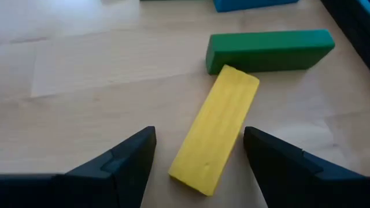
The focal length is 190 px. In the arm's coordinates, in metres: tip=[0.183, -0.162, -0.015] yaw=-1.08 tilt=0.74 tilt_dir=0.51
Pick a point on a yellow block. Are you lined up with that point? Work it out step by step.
Yellow block: pixel (215, 137)
Going straight down, the gripper lands at: (202, 134)
Offset right in the image ≈ 0.007 m
Offset up in the image ≈ -0.002 m
Image right, in the arm's axes = (cos(yaw), sin(yaw)) = (cos(-1.08), sin(-1.08)) = (0.471, -0.882)
Image up, in the arm's axes = (-sin(yaw), cos(yaw)) = (0.882, 0.471)
Move = offset right · image right + offset up · image up = 0.007 · (0.471, -0.882) + (-0.002) · (0.882, 0.471) = (0.002, -0.007) m
Target = tip + move = (0.183, -0.162) + (0.002, -0.007) = (0.185, -0.169) m
Length of the move = √(0.002² + (-0.007)²) = 0.007 m
Lined up (within 0.02 m)? 0.007 < 0.02, so yes
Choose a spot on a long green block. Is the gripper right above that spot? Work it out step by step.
Long green block: pixel (269, 51)
Going straight down, the gripper lands at: (202, 134)
Offset right in the image ≈ 0.042 m
Offset up in the image ≈ 0.048 m
Image right, in the arm's axes = (cos(yaw), sin(yaw)) = (cos(-1.08), sin(-1.08)) = (0.471, -0.882)
Image up, in the arm's axes = (-sin(yaw), cos(yaw)) = (0.882, 0.471)
Move = offset right · image right + offset up · image up = 0.042 · (0.471, -0.882) + 0.048 · (0.882, 0.471) = (0.062, -0.014) m
Target = tip + move = (0.183, -0.162) + (0.062, -0.014) = (0.245, -0.176) m
Length of the move = √(0.062² + (-0.014)²) = 0.064 m
Lined up (within 0.02 m)? 0.064 ≥ 0.02, so no
